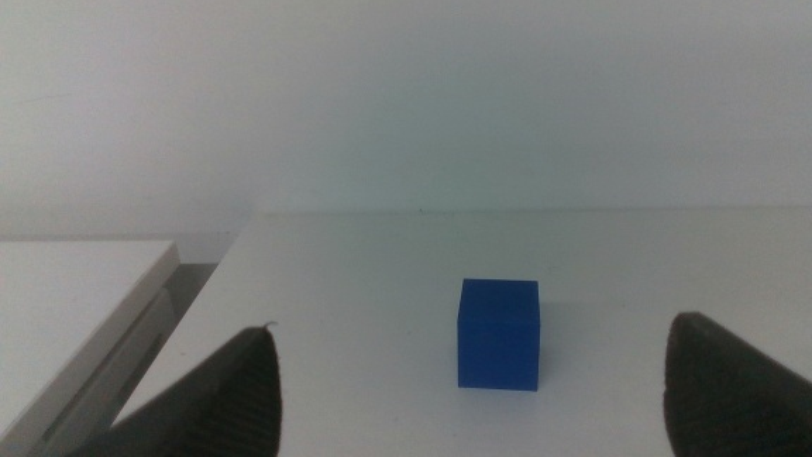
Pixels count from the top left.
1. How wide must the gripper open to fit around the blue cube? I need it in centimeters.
5.0 centimeters
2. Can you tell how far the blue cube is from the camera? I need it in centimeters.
38.4 centimeters
